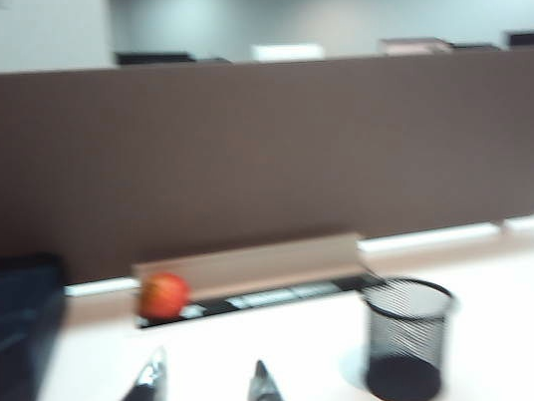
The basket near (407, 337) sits 381 millimeters from the gripper's fingertips.
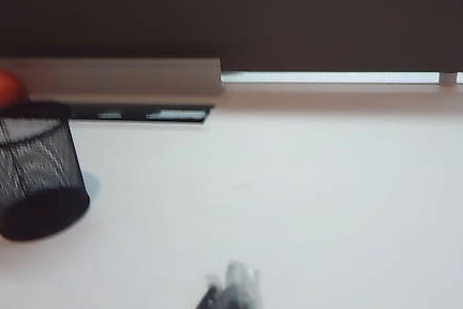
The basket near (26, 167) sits 387 millimeters from the gripper's fingertips.
